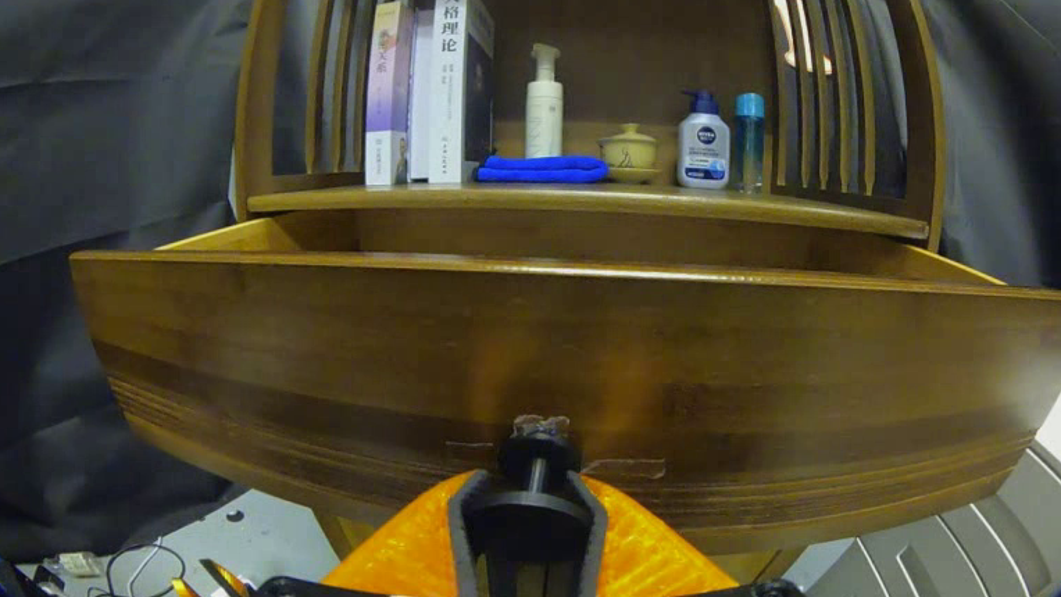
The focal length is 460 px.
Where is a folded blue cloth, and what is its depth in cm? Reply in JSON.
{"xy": [540, 168], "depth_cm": 45.1}
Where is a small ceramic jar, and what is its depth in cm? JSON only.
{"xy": [628, 152], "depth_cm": 49.5}
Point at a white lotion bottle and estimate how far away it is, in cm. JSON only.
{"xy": [703, 146], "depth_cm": 48.4}
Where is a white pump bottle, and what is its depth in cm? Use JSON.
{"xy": [545, 102], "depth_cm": 48.0}
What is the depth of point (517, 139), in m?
0.59
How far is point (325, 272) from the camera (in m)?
0.14
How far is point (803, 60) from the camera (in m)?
0.41
